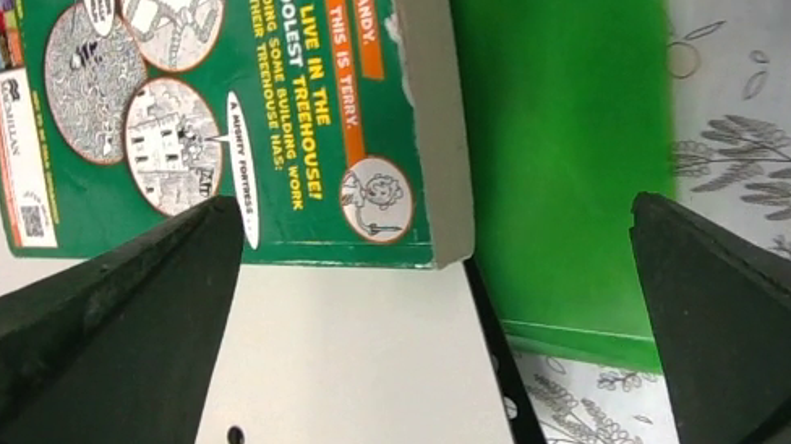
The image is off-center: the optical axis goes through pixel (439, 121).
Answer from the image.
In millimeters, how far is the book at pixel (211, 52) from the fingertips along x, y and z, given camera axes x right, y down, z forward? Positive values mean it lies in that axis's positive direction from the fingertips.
(-67, -39, 59)

